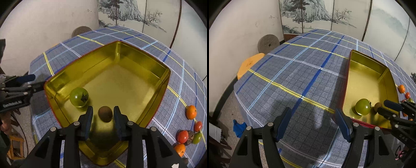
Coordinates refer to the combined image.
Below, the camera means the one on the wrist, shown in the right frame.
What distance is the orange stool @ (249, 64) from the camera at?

roughly 501 mm

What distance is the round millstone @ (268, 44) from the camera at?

roughly 1123 mm

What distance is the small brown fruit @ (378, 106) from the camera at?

roughly 139 mm

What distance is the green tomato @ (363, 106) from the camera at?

roughly 131 mm

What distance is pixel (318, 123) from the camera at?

roughly 145 mm

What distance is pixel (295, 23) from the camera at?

roughly 1011 mm

